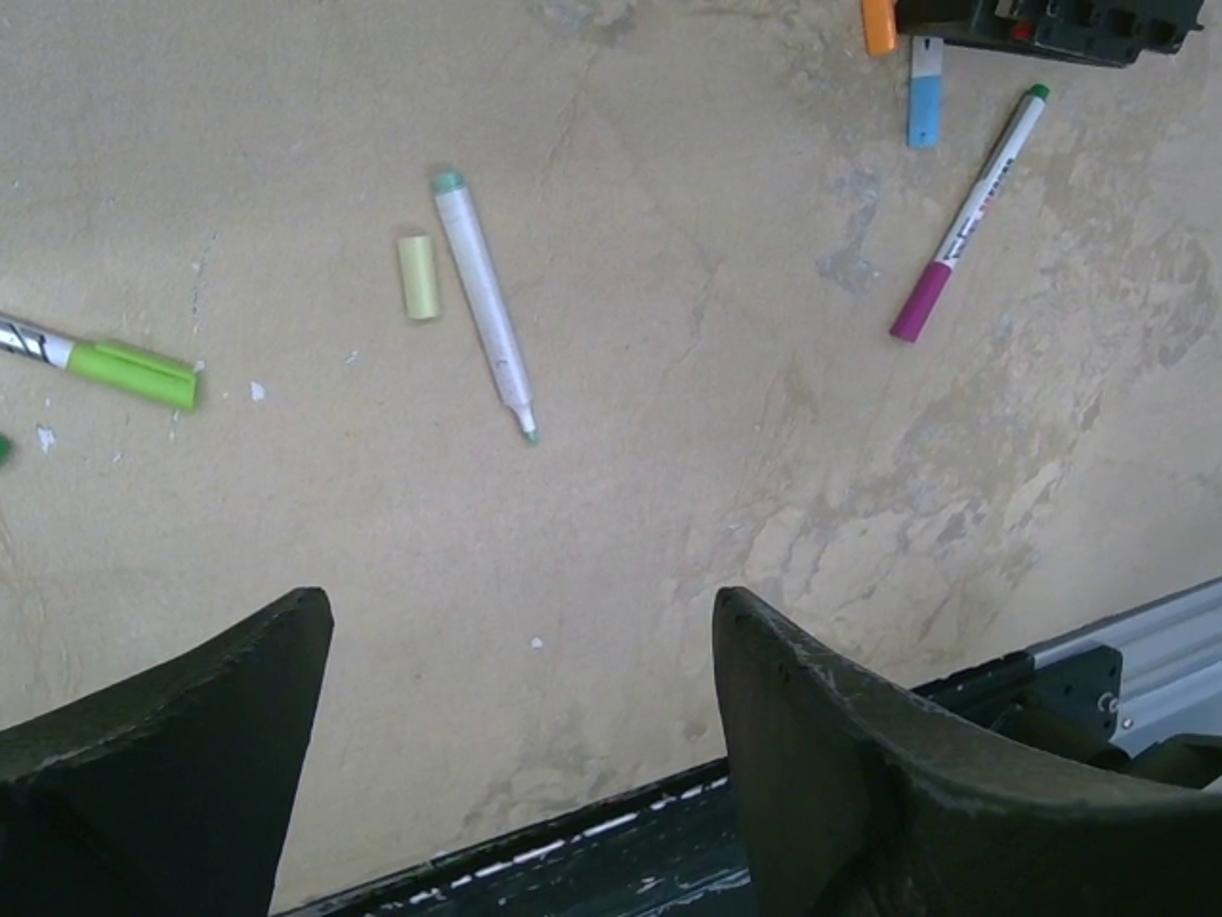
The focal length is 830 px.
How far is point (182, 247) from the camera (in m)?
0.284
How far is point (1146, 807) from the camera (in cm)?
4.3
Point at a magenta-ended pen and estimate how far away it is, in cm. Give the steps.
Position in the image: (923, 297)
Edges: (900, 339), (1042, 86)
Size in pixels = sqrt((1042 - 900)**2 + (339 - 86)**2) = 290 px
Real size ~ 14.0 cm
Depth = focal length * real size / size in pixels = 830 * 14.0 / 290 = 40.1 cm
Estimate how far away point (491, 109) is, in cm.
31.1
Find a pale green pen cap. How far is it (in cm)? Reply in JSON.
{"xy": [102, 362], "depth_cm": 27.4}
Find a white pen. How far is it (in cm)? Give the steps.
Position in the image: (463, 230)
Edges: (444, 172), (534, 444)
Size in pixels = sqrt((534 - 444)**2 + (444 - 172)**2) = 287 px
Real size ~ 11.2 cm
Depth = focal length * real size / size in pixels = 830 * 11.2 / 287 = 32.4 cm
